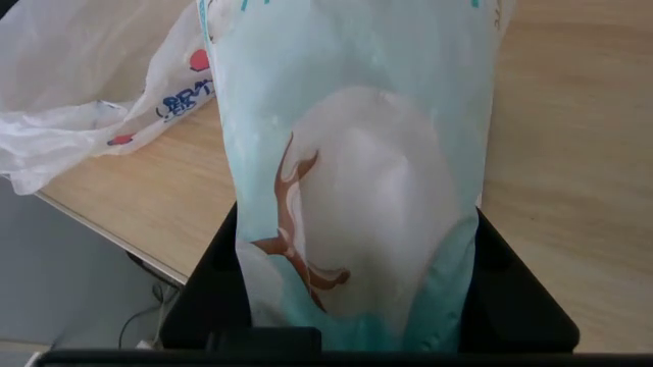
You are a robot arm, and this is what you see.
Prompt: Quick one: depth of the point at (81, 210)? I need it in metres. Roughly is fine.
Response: 0.33 m

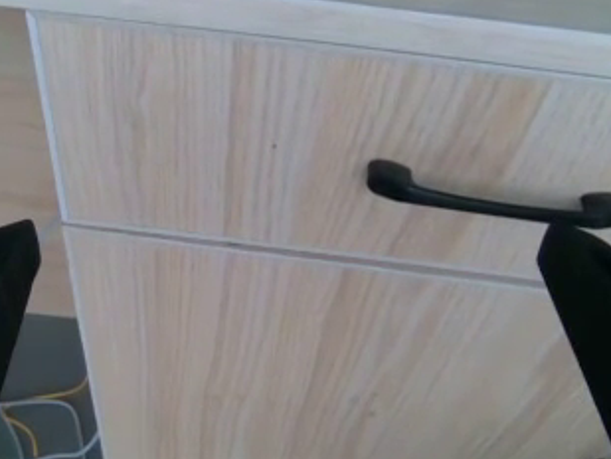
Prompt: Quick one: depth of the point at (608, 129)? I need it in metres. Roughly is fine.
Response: 0.32 m

